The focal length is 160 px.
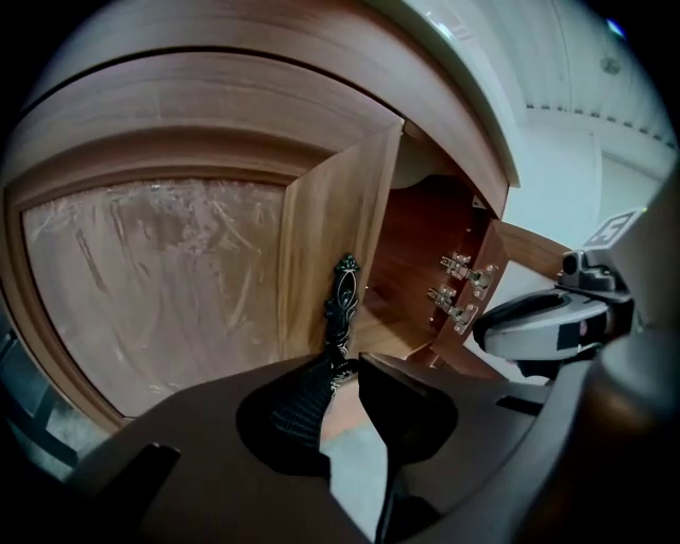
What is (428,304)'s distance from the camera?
337 mm

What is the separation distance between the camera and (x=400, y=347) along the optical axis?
27.2cm

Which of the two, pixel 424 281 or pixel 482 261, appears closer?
pixel 482 261

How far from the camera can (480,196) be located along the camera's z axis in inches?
5.58

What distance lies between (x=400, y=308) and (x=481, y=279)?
209 millimetres

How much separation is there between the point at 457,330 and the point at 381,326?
0.499ft

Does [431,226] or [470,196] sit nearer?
[470,196]

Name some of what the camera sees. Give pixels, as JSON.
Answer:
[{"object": "frosted-panel door", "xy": [160, 288]}, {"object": "ornate dark handle", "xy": [342, 303]}]

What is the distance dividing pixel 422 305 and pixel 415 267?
9.3 centimetres

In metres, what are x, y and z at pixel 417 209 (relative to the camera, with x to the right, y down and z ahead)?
(0.185, -0.155, 0.361)

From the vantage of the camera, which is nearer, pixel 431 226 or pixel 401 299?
pixel 431 226

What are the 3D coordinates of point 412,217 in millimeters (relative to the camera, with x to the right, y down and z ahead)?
(178, -139, 374)

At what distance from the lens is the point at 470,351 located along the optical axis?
9.54 inches

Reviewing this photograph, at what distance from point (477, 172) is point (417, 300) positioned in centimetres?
30.5

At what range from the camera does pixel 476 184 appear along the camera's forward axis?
0.119m

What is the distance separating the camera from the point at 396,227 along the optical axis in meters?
0.419

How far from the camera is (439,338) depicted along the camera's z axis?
296 millimetres

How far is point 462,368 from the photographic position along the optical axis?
0.827 feet
